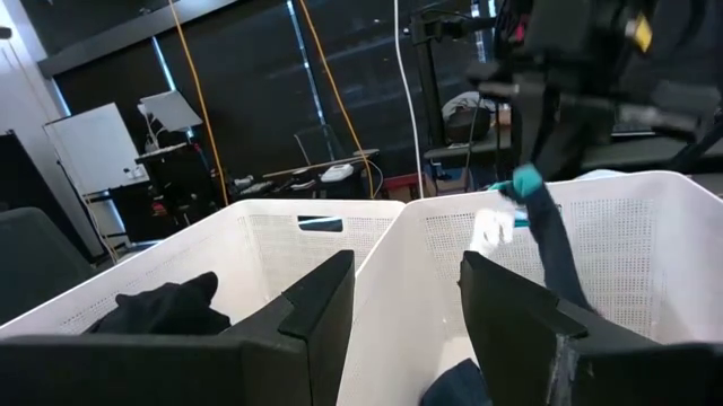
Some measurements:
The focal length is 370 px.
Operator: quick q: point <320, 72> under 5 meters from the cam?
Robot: yep
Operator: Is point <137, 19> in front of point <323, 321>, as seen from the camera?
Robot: nope
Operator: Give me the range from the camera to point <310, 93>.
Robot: From the lens, point <310, 93> is about 3.26 meters away.
